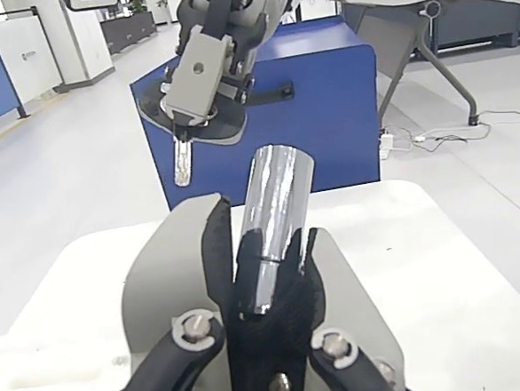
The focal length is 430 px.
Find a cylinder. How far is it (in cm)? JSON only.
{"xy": [270, 254], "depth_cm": 12.3}
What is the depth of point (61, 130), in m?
4.023
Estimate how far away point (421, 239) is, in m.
0.554
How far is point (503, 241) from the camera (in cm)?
156.2
